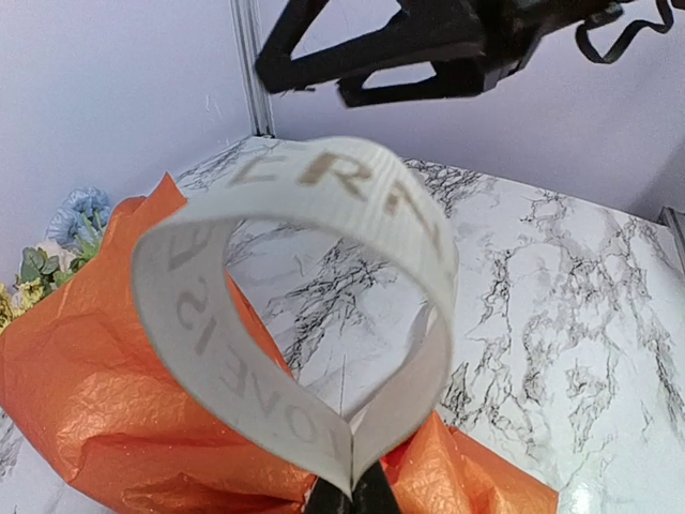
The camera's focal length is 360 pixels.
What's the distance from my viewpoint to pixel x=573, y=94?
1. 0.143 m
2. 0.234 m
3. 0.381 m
3
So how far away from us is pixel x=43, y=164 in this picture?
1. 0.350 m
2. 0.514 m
1
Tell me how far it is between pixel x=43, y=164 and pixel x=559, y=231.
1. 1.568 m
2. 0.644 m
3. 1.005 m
2
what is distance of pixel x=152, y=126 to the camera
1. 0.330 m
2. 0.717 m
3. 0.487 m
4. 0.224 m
3
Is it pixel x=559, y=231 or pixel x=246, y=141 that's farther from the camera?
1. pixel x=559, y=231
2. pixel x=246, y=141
2
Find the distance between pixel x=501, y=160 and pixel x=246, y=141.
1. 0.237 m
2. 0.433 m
2
